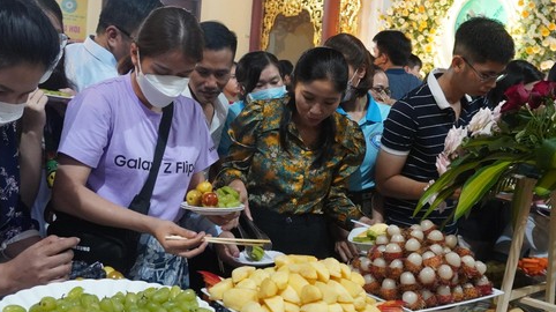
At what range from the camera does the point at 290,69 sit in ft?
15.1

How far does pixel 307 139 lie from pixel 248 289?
103cm

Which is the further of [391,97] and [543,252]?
[391,97]

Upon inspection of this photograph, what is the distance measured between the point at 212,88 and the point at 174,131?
622 millimetres

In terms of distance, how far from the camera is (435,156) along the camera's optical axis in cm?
205

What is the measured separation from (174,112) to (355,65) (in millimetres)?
1200

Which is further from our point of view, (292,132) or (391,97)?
(391,97)

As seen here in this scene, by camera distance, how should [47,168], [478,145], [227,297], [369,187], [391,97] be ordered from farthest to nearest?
[391,97] > [369,187] > [47,168] > [478,145] > [227,297]

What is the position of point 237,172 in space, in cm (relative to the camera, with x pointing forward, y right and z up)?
(205, -13, -5)

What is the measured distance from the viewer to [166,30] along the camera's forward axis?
161cm

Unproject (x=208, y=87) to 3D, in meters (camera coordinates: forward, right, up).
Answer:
(2.28, -0.25, 0.25)

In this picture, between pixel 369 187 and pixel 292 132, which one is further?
pixel 369 187

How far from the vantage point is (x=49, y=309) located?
957mm

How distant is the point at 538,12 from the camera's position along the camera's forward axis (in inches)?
188

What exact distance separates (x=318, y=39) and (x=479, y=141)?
20.0 feet

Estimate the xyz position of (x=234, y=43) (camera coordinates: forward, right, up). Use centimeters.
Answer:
(226, -16, 41)

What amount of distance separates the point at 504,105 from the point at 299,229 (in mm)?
819

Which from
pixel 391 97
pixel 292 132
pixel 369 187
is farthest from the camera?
pixel 391 97

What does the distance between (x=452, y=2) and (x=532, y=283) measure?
14.9 ft

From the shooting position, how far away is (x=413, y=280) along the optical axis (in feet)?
3.86

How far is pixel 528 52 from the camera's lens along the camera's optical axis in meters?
4.75

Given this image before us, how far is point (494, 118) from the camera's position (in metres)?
1.48

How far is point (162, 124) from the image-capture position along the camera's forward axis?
1661mm
